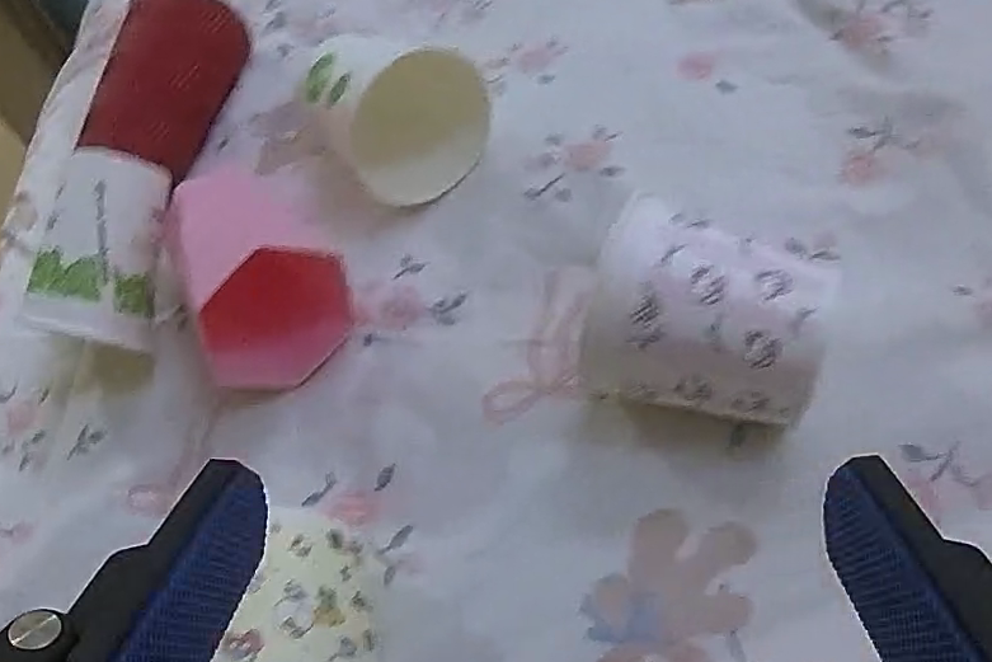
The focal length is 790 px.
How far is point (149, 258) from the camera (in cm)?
31.9
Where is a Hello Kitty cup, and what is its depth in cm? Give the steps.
Pixel: (704, 320)
Edges: (590, 291), (825, 334)
Apparent span = √((825 − 590)² + (334 − 291)²) = 239 px
Physical span ≈ 7.1 cm
Distance = focal length × physical span ÷ apparent span = 790 × 7.1 ÷ 239 = 23.5 cm
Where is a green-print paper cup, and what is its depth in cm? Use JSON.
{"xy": [94, 257], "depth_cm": 29.4}
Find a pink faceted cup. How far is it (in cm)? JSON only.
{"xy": [259, 289], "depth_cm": 27.7}
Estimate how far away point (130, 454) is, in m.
0.30
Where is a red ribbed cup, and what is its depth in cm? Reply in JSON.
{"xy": [170, 85], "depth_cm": 38.5}
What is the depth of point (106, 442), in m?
0.31
